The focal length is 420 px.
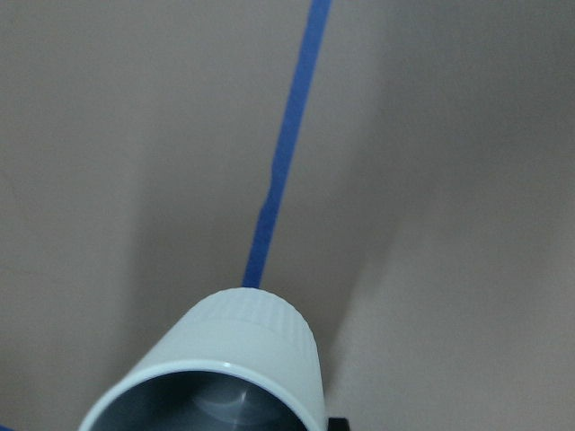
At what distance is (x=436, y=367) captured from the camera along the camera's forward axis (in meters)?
0.231

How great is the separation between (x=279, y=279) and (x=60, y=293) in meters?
0.138

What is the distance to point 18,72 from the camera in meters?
0.245

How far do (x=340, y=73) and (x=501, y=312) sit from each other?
155mm

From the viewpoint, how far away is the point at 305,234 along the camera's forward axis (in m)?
0.232

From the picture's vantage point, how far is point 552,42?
0.204m

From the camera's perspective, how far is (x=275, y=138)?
22.8cm

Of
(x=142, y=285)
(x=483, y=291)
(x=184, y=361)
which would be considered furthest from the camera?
(x=142, y=285)

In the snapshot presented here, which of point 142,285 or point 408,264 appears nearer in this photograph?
point 408,264

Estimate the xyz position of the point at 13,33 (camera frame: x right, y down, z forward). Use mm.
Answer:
(-161, -106, 242)

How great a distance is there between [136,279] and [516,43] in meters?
0.243

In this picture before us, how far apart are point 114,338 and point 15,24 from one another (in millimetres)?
195

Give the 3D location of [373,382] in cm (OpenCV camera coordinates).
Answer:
(4.8, 9.6, 23.7)

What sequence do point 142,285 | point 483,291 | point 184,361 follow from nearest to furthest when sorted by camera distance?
1. point 184,361
2. point 483,291
3. point 142,285

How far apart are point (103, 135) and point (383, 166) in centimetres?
16.1

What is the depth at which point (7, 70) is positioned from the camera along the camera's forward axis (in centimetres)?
24.5

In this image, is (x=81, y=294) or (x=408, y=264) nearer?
(x=408, y=264)

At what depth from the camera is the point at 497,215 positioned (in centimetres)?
21.8

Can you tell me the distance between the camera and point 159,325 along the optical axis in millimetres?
250

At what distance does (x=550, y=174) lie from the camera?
212 millimetres

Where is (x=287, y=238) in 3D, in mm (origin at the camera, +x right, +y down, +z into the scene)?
(0, 14, 234)

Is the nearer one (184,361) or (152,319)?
(184,361)
